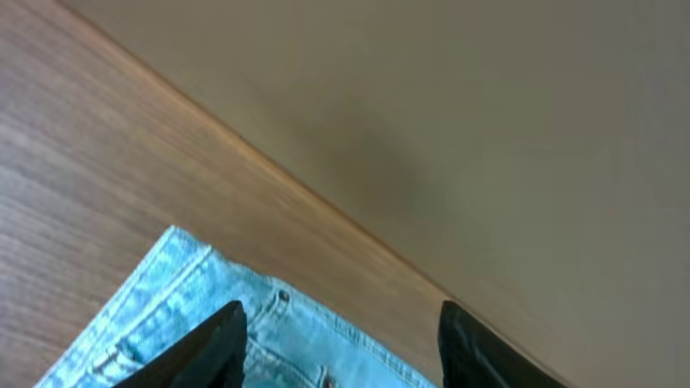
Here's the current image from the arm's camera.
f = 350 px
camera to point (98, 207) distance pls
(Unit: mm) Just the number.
220
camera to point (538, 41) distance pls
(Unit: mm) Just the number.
158
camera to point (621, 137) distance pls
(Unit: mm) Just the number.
180
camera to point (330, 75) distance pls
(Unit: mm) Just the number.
216
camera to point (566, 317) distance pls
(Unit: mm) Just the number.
345
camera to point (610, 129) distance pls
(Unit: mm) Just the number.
179
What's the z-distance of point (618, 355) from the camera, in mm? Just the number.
371
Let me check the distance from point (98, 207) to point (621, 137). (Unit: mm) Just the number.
306
